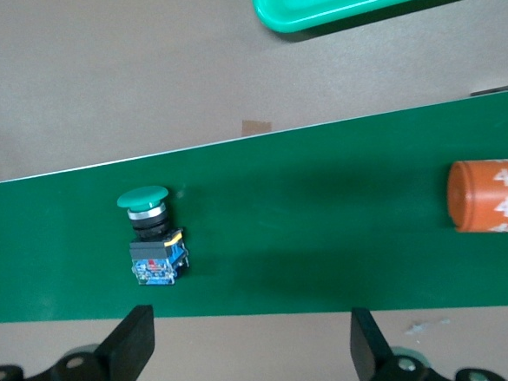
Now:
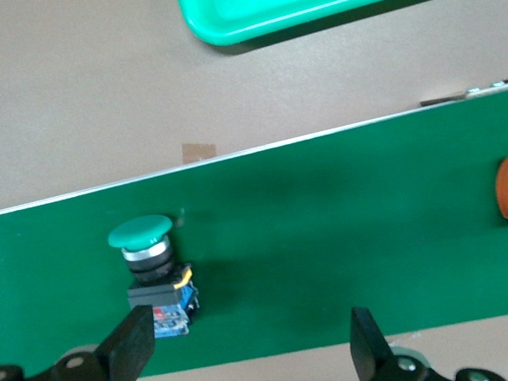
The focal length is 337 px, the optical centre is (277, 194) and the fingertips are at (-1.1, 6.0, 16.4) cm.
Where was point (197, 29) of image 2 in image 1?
[264, 18]
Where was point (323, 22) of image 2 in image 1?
[381, 13]
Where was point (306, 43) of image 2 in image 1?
[362, 33]
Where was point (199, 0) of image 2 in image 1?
out of view
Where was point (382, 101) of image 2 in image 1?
[432, 91]
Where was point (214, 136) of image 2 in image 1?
[271, 115]
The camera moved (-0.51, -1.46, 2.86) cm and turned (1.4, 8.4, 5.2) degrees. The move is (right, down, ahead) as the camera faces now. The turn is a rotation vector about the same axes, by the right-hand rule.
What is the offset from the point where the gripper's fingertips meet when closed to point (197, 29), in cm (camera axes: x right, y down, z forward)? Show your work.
In image 1: (264, 18)
Lens distortion: small
With the camera's turn undone = (264, 18) rotated by (-1.4, -8.4, -5.2) degrees = (199, 29)
Shift in x = 199 - 197 = 2 px, too small to triangulate
Depth ~ 24.1 cm
Right of the camera = (x - centre x) * depth / focal length = (197 - 277) * 24.1 / 337 = -5.7 cm
Down from the camera = (y - centre y) * depth / focal length = (29 - 194) * 24.1 / 337 = -11.8 cm
From the fingertips = (right, down, depth) - fingertips = (-5.7, -11.8, 24.1) - (-1.1, 6.0, 16.4) = (-4.6, -17.8, 7.7) cm
If I closed now, would that point be between the fingertips? no
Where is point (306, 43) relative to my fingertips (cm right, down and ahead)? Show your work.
In image 1: (362, 33)
Lens distortion: small, but the parallax is too slight for a reliable depth
Depth ~ 26.2 cm
Right of the camera = (x - centre x) * depth / focal length = (306 - 277) * 26.2 / 337 = 2.3 cm
Down from the camera = (y - centre y) * depth / focal length = (43 - 194) * 26.2 / 337 = -11.7 cm
From the fingertips = (right, down, depth) - fingertips = (2.3, -11.7, 26.2) - (-1.1, 6.0, 16.4) = (3.4, -17.7, 9.8) cm
If I closed now, would that point be between the fingertips? no
